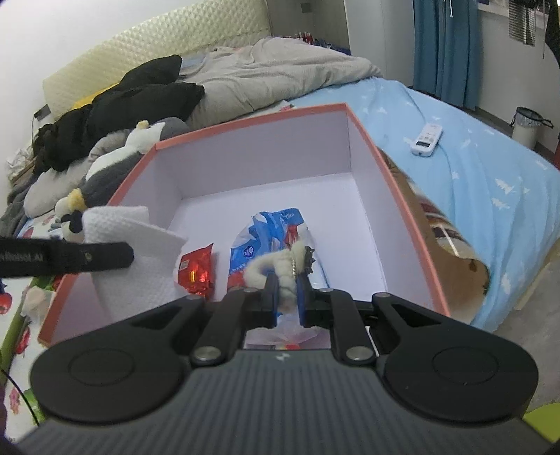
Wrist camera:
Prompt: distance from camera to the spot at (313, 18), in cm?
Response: 164 cm from the camera.

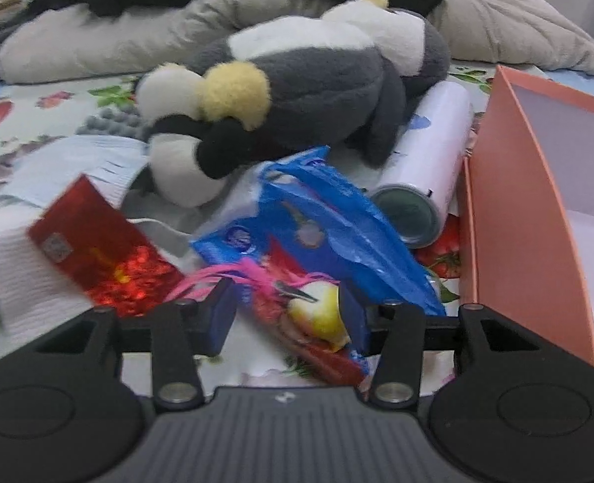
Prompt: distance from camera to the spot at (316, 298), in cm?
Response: 19 cm from the camera.

